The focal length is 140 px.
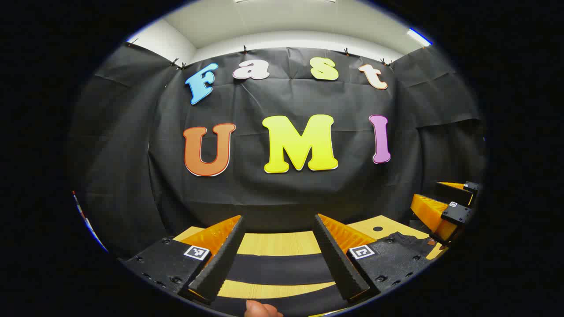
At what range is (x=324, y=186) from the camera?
58.6cm

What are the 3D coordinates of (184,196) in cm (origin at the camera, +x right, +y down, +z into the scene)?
(-48.1, 19.6, 55.8)

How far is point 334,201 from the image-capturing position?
1.918 ft

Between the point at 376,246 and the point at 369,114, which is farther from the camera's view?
the point at 369,114

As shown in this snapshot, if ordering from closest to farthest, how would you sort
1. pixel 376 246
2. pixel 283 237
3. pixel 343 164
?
1. pixel 376 246
2. pixel 283 237
3. pixel 343 164

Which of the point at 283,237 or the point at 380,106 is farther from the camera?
the point at 380,106

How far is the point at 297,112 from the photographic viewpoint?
2.047 ft

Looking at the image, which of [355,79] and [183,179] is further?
[355,79]

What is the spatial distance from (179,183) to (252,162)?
407 mm

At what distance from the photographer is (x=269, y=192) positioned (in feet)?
1.89

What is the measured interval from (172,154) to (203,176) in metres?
0.25

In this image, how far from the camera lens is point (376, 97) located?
2.144 ft

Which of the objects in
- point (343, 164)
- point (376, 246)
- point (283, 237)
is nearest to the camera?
point (376, 246)

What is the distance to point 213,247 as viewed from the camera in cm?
7.4

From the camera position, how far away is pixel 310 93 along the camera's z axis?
640mm

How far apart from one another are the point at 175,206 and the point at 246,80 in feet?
2.85

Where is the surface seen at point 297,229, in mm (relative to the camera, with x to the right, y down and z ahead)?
(73, 353, 570)

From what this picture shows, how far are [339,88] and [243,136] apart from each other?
604 millimetres

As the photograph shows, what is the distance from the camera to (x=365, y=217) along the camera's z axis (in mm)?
599

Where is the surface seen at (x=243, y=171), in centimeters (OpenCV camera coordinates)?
(-16.1, 4.9, 58.7)

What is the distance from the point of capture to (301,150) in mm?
602

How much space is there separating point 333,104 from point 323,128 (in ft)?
0.57

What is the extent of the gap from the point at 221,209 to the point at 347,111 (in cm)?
82.0
